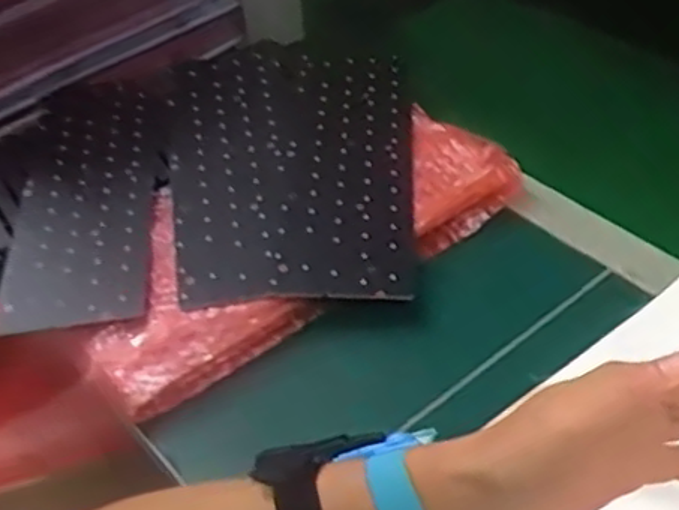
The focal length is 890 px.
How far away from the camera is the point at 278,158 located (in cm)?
68.3

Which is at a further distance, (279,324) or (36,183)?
(36,183)

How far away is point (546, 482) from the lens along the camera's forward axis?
14.74 inches

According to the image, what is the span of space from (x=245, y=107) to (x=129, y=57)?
0.162m

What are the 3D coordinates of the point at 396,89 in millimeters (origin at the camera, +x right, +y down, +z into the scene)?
(48, -141, 756)

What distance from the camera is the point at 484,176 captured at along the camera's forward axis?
0.635m

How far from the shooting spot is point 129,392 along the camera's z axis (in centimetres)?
53.3

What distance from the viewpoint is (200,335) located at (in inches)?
21.82

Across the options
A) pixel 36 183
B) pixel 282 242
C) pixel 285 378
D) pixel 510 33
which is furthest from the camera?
pixel 510 33

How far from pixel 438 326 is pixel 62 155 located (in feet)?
1.113

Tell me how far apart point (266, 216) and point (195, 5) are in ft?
0.955

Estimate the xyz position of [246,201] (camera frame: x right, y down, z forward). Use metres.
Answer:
(-0.066, -0.038, 0.640)

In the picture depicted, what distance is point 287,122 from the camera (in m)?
0.703

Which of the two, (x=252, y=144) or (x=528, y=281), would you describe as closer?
(x=528, y=281)

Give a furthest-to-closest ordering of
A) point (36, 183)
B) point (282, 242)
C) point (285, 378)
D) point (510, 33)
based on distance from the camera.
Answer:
1. point (510, 33)
2. point (36, 183)
3. point (282, 242)
4. point (285, 378)

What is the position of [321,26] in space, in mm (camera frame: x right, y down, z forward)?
(-19, -240, 934)

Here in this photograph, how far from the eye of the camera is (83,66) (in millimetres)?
802

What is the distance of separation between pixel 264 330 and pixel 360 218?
4.45 inches

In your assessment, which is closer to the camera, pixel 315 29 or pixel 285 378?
pixel 285 378

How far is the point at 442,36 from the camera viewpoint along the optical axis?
90.0cm

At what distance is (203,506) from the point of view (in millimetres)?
420

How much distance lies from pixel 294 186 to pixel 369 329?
13.9 cm

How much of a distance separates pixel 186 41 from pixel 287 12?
0.109 metres
